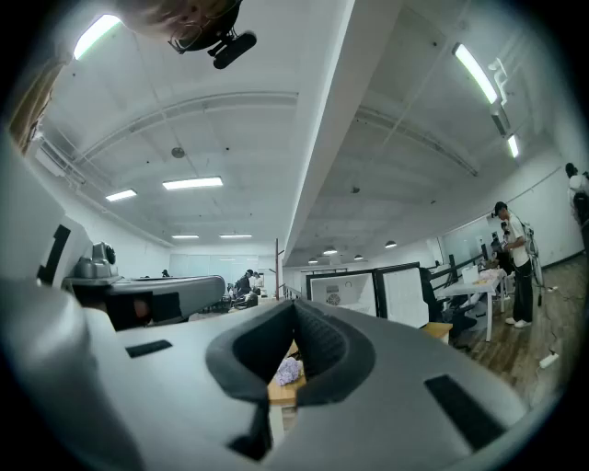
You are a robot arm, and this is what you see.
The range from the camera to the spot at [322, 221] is 487 cm.
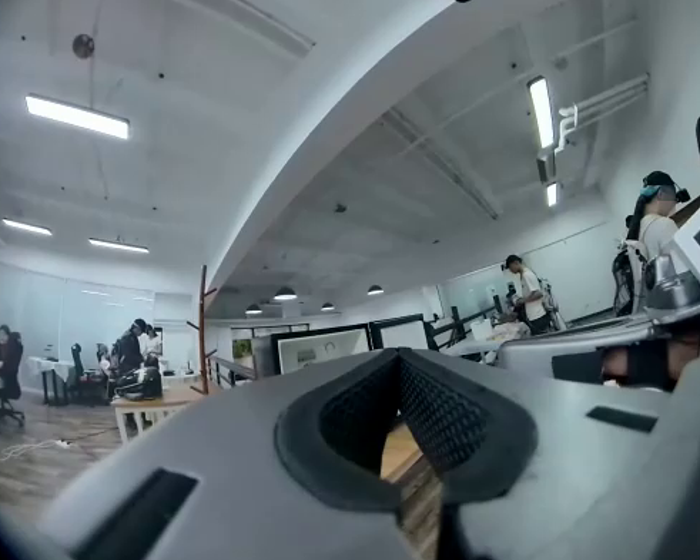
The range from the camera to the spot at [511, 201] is 391 cm.
